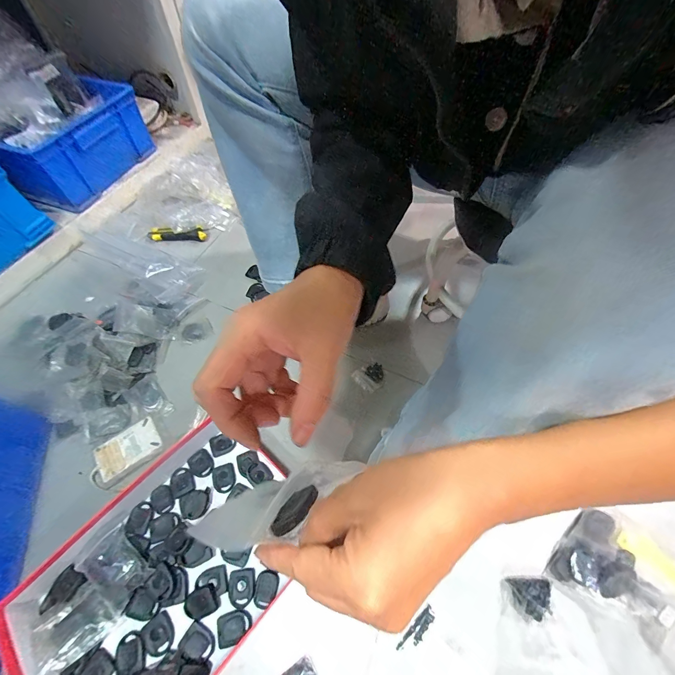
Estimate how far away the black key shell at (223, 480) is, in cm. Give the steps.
Edges: (224, 463), (224, 493)
Real size ≈ 4.4 cm
Size in pixels = 493 - 463 = 30 px
Focal length ≈ 320 px
Distance = focal length × real size / size in pixels = 320 × 4.4 / 30 = 46.9 cm
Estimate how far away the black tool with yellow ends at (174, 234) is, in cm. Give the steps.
Edges: (147, 234), (207, 234)
Real size ≈ 13.9 cm
Size in pixels = 207 - 147 = 60 px
Distance = focal length × real size / size in pixels = 320 × 13.9 / 60 = 74.1 cm
